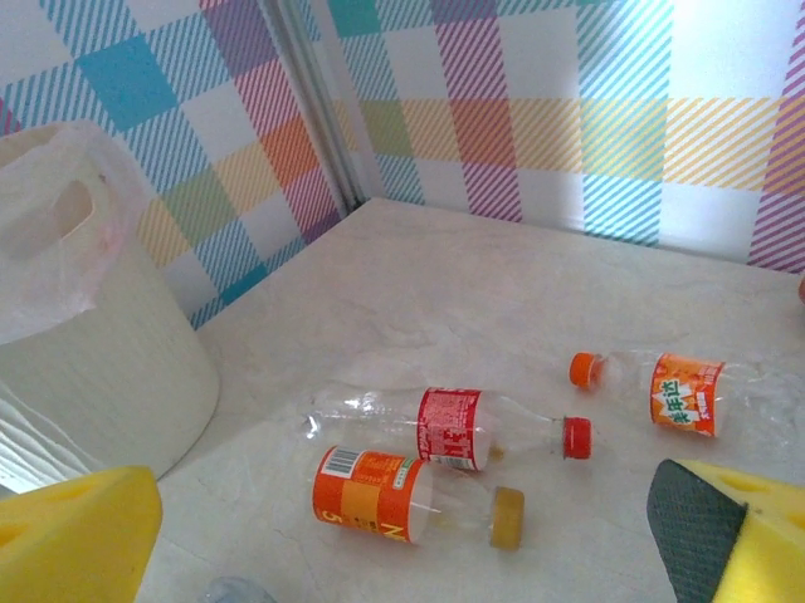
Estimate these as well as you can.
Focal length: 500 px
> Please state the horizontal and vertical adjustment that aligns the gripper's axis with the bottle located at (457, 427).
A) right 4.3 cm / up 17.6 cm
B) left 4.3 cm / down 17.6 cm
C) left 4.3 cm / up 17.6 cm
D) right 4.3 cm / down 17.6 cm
D)
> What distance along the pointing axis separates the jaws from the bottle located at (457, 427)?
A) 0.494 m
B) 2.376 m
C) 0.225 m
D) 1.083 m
C)
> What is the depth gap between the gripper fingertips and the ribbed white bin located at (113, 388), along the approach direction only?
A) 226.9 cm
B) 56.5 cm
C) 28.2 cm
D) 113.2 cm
C)
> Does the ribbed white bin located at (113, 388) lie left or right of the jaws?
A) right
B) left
B)
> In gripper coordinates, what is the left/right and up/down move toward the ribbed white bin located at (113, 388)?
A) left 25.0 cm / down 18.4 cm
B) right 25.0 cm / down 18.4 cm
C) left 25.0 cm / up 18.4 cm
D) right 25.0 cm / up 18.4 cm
A)
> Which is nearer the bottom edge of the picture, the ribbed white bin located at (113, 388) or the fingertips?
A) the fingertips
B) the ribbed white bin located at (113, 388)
A)
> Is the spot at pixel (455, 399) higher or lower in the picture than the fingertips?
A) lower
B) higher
B)
